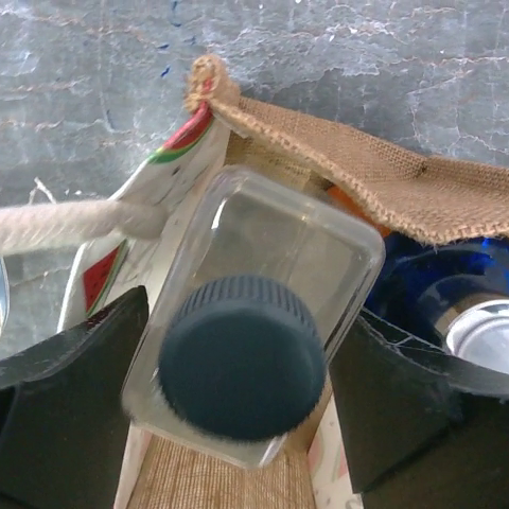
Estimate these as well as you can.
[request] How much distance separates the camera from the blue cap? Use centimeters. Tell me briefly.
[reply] It's about 8.2 cm away.
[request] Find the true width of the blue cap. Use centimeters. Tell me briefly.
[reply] Close to 3.3 cm.
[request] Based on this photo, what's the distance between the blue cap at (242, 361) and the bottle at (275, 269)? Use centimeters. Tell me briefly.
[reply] roughly 2.3 cm
